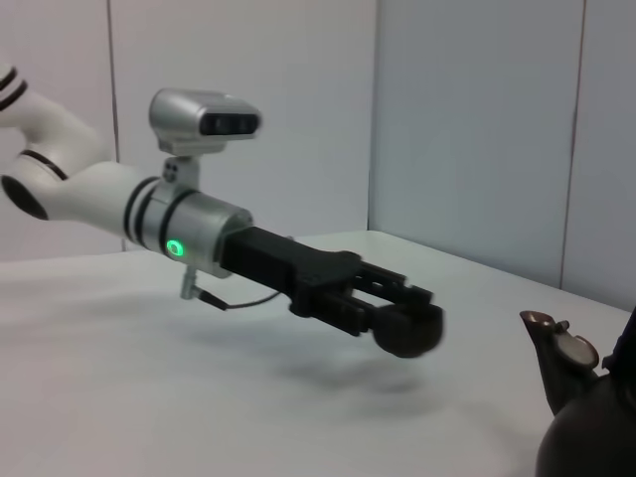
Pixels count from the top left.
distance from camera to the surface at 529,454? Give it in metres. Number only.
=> 0.356
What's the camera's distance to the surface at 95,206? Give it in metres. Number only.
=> 0.468
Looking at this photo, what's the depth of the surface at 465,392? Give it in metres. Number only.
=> 0.432
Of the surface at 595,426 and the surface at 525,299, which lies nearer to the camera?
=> surface at 595,426
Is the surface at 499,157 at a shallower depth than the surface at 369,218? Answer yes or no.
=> yes
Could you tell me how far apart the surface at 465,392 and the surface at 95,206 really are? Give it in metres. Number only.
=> 0.311
